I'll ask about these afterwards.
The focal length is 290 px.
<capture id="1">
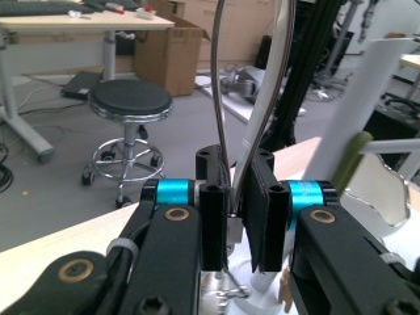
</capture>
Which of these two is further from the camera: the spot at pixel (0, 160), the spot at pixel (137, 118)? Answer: the spot at pixel (0, 160)
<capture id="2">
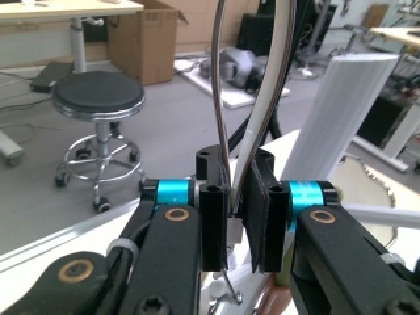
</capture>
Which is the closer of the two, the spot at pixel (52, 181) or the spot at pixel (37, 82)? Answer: the spot at pixel (52, 181)
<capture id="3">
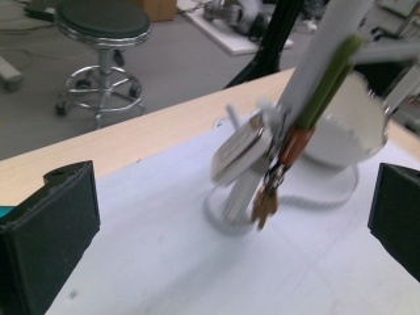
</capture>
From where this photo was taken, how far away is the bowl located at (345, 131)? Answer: about 0.31 metres
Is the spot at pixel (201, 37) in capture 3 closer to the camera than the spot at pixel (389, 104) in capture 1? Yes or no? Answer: yes
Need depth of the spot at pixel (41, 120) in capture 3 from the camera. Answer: about 1.14 metres
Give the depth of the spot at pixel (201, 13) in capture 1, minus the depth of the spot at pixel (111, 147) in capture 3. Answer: 2.26 metres
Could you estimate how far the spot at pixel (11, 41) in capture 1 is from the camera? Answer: about 1.39 metres
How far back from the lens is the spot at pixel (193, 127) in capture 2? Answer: about 1.74 metres
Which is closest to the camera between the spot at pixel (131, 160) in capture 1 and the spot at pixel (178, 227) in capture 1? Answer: the spot at pixel (178, 227) in capture 1
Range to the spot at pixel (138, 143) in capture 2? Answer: about 1.51 metres
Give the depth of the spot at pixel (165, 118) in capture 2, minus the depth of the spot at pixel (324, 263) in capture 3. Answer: 1.47 metres
